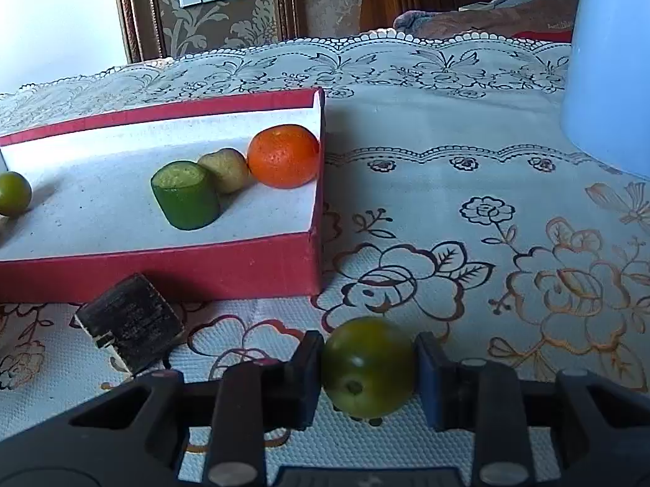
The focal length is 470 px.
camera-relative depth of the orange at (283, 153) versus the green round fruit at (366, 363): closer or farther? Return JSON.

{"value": "farther"}

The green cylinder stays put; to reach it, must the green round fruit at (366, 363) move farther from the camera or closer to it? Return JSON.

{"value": "farther"}

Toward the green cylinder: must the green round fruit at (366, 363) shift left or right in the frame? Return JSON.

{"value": "left"}

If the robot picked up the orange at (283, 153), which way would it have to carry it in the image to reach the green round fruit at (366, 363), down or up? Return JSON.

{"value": "down"}

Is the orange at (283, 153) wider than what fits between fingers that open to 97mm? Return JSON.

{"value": false}

